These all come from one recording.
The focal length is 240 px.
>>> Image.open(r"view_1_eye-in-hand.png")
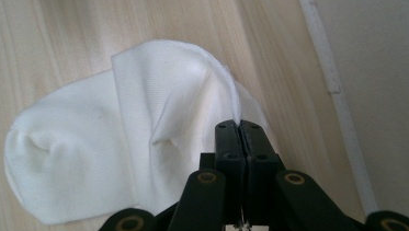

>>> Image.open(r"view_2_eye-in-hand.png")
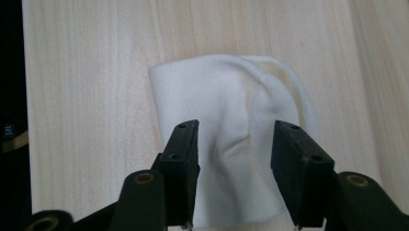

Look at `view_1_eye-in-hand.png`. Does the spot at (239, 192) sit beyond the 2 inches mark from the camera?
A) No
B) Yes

B

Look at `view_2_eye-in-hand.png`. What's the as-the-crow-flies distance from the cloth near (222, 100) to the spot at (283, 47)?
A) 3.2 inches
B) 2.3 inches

B

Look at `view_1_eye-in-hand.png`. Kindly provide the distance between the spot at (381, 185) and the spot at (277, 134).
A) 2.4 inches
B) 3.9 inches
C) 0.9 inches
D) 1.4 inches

A

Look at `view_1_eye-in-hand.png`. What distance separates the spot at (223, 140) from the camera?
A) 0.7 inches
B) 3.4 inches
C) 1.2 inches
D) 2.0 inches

B

